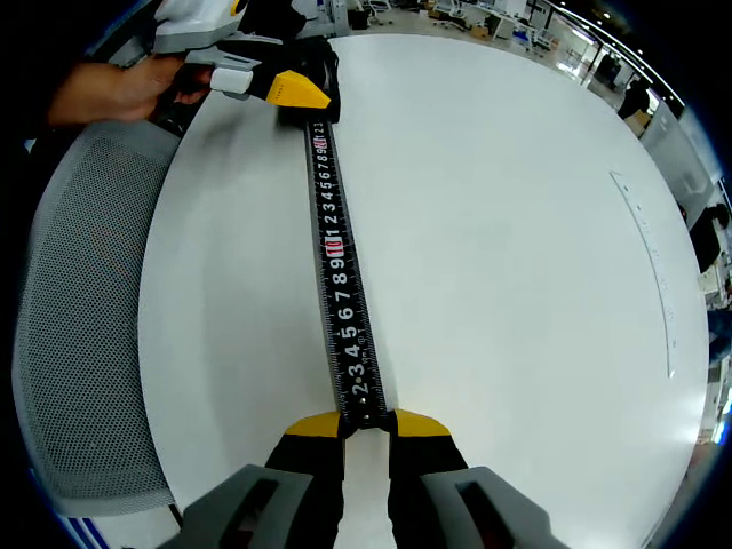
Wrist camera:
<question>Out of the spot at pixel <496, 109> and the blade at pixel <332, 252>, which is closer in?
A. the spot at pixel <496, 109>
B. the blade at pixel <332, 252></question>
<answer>B</answer>
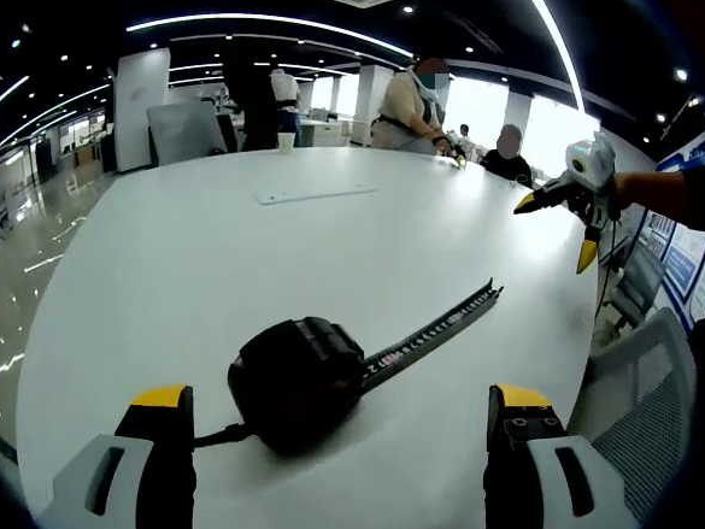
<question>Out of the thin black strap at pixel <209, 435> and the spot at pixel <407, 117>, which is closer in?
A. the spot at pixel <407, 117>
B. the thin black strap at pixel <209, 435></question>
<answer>B</answer>
